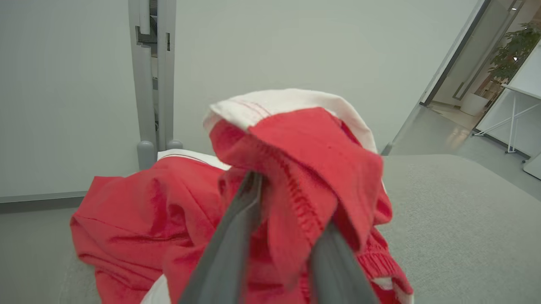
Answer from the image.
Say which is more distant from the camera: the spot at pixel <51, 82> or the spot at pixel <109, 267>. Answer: The spot at pixel <51, 82>.
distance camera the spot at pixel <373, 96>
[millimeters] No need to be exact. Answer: 757mm.
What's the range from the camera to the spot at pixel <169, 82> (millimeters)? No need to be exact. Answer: 483mm.
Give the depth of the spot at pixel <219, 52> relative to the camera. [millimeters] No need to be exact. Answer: 484mm.
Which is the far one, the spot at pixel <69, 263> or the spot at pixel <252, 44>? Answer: The spot at pixel <252, 44>.
